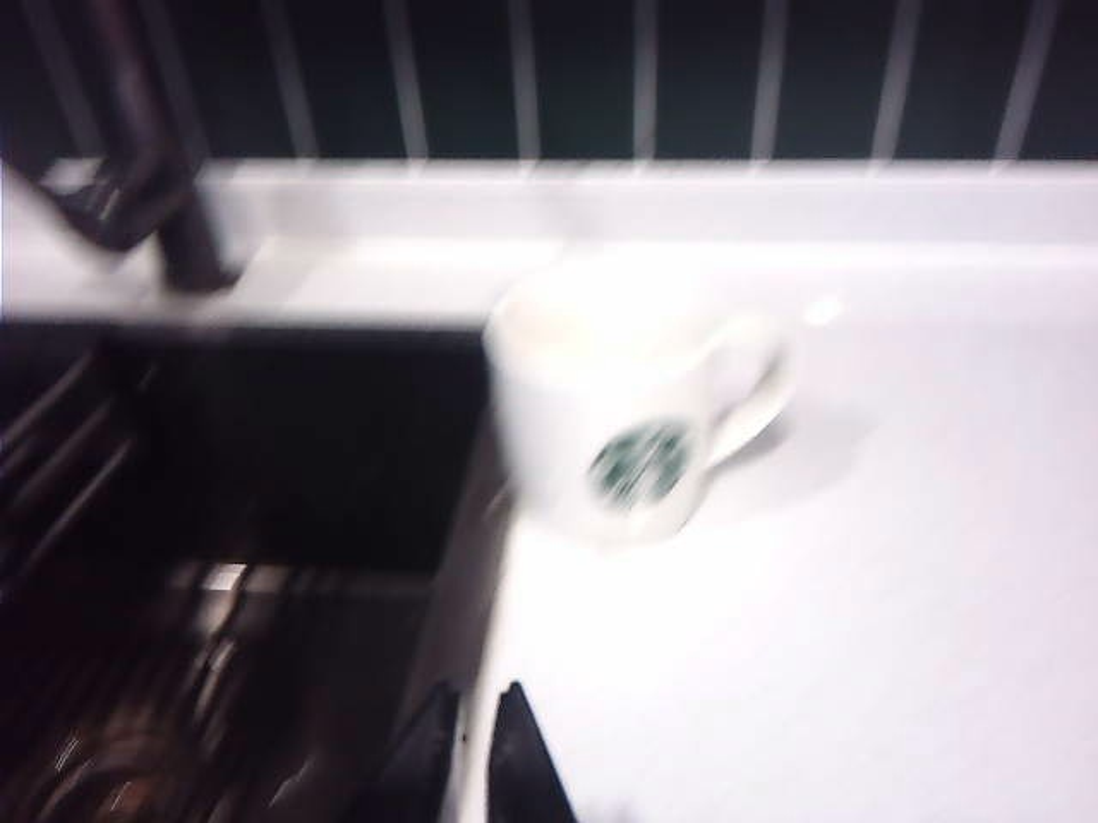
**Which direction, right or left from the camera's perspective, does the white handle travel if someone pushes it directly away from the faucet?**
Right

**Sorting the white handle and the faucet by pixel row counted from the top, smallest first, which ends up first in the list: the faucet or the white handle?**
The faucet

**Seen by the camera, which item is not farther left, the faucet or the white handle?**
The white handle

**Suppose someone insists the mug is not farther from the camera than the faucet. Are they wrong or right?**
Right

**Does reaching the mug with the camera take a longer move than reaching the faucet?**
No

